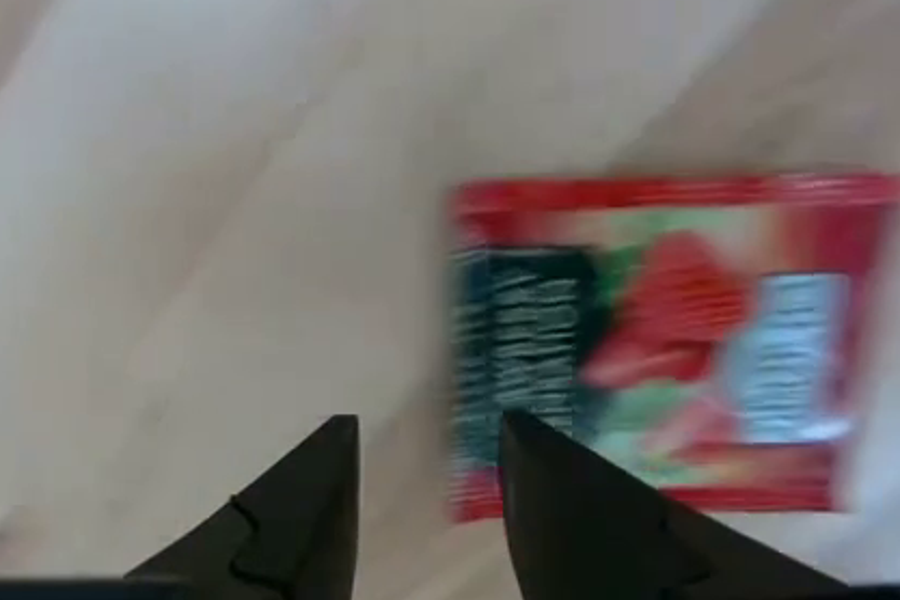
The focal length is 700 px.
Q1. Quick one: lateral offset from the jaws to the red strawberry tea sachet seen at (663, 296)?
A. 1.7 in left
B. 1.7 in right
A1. B. 1.7 in right

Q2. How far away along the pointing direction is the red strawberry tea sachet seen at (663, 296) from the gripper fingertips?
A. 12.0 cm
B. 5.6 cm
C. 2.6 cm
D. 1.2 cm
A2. C. 2.6 cm

